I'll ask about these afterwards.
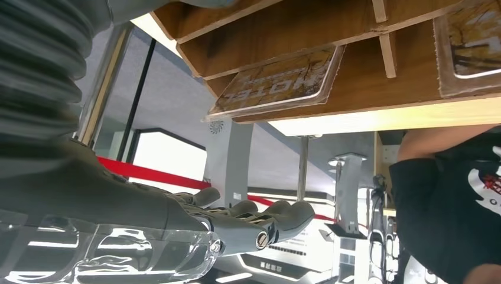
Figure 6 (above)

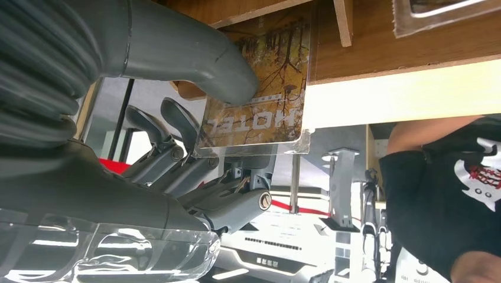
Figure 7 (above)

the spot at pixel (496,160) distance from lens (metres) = 0.626
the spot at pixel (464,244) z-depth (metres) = 0.619
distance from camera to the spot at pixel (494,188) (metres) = 0.616
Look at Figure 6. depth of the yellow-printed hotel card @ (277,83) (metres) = 0.106
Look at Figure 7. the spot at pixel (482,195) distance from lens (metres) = 0.628
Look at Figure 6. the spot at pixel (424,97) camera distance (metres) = 0.100
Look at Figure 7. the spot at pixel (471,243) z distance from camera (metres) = 0.612
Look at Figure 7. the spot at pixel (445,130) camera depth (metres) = 0.681
